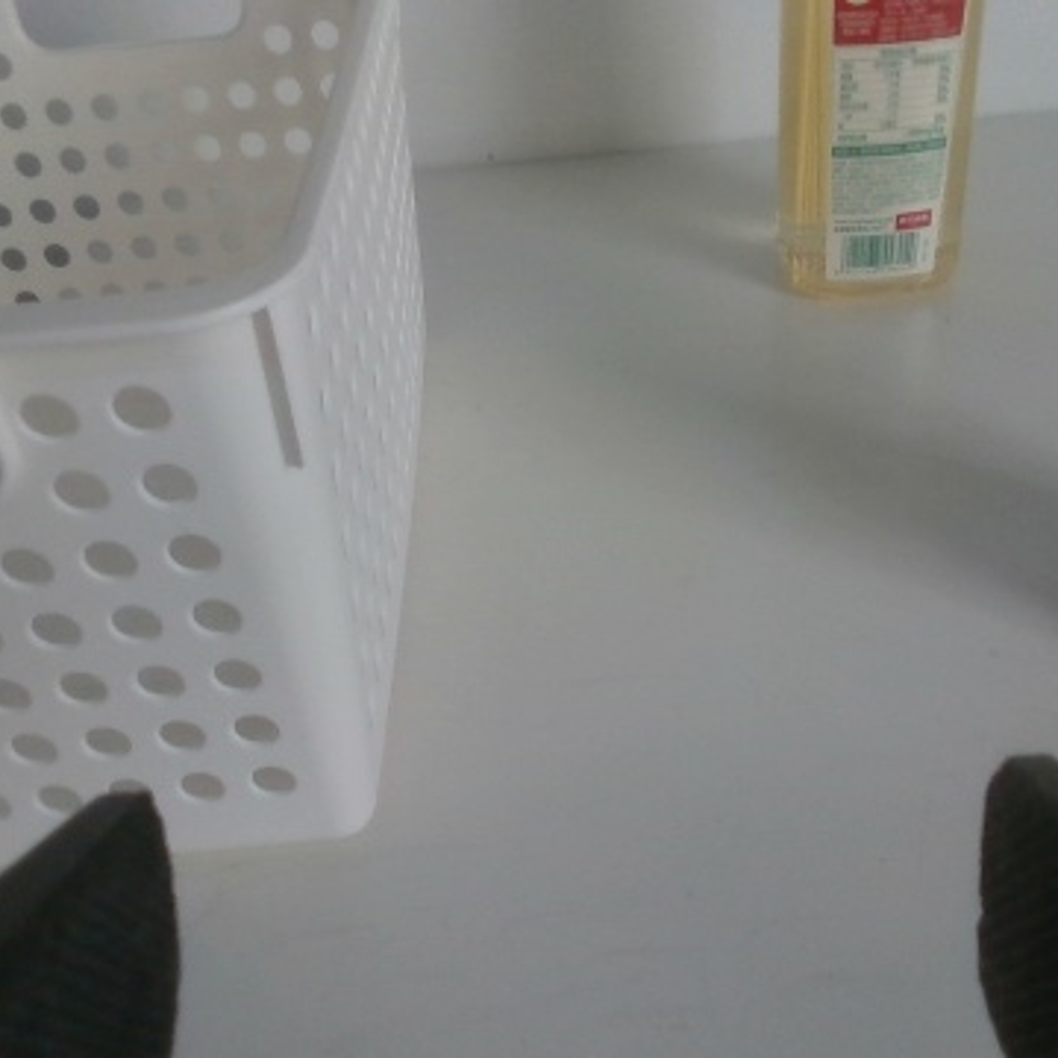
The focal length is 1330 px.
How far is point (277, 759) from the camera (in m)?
0.27
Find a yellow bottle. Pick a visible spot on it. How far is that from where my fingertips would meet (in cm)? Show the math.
Where the fingertips would meet: at (603, 857), depth ≈ 11.9 cm
Yellow bottle: at (877, 54), depth ≈ 40.6 cm
Forward = object depth - fingertip depth = 40.6 - 11.9 = 28.7 cm
Right of the fingertips ≈ 9.2 cm
Down from the fingertips ≈ -17.5 cm
Straight-line distance = sqrt(forward^2 + right^2 + down^2) = sqrt(28.7^2 + 9.2^2 + (-17.5)^2) = 34.9 cm
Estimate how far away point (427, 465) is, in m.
0.42
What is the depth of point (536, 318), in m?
0.49
